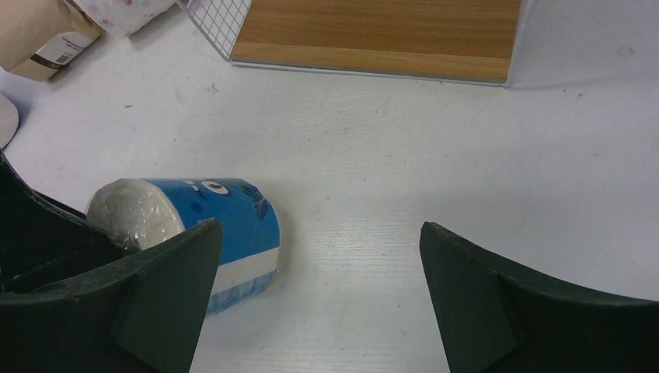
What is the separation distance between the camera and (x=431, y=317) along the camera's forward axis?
258mm

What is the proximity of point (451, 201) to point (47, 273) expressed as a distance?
0.915 feet

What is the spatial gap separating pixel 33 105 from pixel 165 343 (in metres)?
0.572

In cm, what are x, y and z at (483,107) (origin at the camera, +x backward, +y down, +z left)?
(-29.5, -6.9, -13.8)

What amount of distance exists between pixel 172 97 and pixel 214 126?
82 millimetres

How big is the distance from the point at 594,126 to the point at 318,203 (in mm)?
234

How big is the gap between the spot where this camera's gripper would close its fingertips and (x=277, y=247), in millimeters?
142

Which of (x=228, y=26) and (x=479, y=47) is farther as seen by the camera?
(x=228, y=26)

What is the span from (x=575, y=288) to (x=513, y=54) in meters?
0.280

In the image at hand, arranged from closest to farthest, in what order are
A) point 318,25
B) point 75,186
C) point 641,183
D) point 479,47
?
point 641,183 < point 479,47 < point 318,25 < point 75,186

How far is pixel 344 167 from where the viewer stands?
0.317 meters

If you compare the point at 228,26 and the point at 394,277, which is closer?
the point at 394,277

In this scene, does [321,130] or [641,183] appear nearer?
[641,183]

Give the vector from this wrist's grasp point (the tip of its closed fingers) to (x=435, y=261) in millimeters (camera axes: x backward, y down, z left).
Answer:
(21, 11, -45)

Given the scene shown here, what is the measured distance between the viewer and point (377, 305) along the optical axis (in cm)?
27.2

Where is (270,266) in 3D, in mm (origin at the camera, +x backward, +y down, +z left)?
(-276, 66, 46)

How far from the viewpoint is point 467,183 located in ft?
0.918

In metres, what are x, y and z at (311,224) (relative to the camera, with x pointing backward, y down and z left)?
(-0.310, 0.035, 0.014)

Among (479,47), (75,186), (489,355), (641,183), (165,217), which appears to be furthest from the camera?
(75,186)

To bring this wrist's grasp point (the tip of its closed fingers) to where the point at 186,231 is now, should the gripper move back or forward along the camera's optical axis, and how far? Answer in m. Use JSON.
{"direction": "back", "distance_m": 0.025}

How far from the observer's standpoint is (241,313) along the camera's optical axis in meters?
0.303

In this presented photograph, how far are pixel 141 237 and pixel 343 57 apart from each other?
0.247m

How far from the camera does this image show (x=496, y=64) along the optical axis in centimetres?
29.1

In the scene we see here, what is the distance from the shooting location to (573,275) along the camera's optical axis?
0.785 ft

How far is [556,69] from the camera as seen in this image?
0.937ft

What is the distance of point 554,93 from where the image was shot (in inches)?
11.05

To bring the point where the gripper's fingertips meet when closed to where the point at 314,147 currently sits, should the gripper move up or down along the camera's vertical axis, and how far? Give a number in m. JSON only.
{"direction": "up", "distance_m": 0.056}
